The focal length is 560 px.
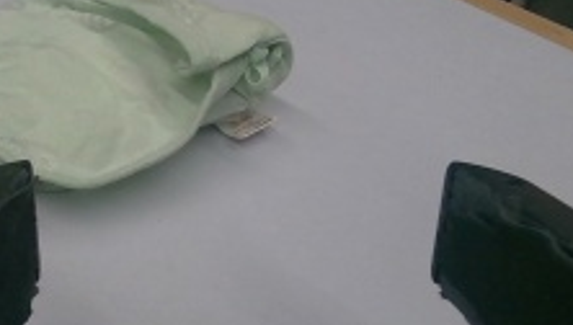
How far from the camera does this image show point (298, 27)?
31.5 centimetres

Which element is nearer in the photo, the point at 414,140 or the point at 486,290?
the point at 486,290

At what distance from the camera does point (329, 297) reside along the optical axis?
182 mm

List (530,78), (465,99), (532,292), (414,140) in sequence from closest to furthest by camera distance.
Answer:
(532,292) < (414,140) < (465,99) < (530,78)

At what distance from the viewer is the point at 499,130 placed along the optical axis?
0.29m

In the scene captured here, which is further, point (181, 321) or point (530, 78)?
point (530, 78)

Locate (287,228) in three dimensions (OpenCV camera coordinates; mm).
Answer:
(0, 23, 198)

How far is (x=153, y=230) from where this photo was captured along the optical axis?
17.9 centimetres

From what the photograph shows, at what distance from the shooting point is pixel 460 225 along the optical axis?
3.72 inches

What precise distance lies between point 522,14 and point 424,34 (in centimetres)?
16.4

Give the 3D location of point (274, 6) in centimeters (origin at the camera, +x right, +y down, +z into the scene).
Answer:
(-0.8, -9.0, 32.6)

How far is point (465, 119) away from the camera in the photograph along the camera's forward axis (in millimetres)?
286

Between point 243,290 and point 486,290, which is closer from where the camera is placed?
point 486,290

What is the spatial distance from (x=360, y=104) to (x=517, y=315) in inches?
7.64

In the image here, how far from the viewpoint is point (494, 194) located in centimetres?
9.0

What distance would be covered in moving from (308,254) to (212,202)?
37 millimetres

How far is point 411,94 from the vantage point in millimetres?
293

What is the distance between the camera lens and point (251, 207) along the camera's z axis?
0.659ft

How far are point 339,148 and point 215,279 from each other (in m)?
0.09

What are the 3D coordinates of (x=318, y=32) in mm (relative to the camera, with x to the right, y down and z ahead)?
(16, -72, 316)

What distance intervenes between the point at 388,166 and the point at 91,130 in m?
0.12

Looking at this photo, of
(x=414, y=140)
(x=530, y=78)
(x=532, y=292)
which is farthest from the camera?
(x=530, y=78)

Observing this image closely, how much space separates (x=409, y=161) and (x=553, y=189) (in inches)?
2.55
